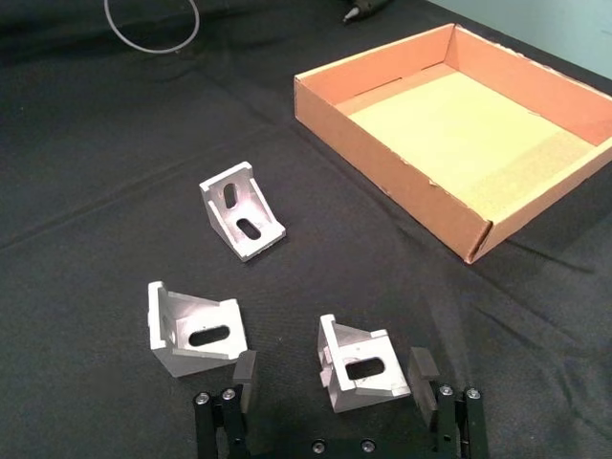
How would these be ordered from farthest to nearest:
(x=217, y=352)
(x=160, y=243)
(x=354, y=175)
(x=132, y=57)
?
(x=132, y=57)
(x=354, y=175)
(x=160, y=243)
(x=217, y=352)

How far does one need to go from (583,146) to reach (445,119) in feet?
0.397

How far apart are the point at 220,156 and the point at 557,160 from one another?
0.923ft

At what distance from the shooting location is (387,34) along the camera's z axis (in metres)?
0.456

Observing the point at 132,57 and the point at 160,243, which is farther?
the point at 132,57

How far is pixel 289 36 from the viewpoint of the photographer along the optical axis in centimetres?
44.6

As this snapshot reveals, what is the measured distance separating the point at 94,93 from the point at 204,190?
0.224m

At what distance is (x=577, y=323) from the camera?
21.9 centimetres

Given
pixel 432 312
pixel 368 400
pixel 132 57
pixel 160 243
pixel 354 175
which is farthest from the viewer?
pixel 132 57

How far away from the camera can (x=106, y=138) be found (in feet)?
1.043

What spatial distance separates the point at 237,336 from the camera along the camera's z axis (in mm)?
204

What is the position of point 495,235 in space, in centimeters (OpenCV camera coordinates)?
(11.7, 0.3, 23.1)

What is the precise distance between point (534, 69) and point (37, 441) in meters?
0.449

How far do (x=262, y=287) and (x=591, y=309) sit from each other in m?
0.200

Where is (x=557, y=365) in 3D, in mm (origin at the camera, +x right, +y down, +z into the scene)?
(137, 74, 203)

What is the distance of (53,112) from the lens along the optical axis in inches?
13.35

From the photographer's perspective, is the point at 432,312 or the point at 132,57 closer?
the point at 432,312

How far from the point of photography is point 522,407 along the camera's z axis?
7.45 inches

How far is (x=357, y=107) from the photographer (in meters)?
0.353

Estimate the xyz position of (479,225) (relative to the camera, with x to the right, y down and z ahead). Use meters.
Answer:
(0.103, -0.003, 0.221)

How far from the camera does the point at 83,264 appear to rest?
0.238m

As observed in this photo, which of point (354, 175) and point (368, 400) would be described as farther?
point (354, 175)

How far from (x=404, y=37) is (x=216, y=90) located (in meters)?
0.244
